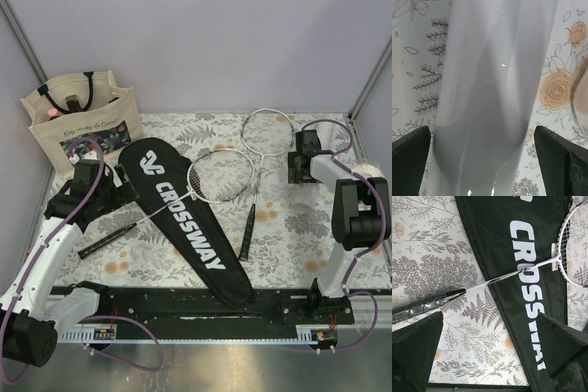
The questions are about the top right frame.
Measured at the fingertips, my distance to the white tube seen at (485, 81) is 47 millimeters.
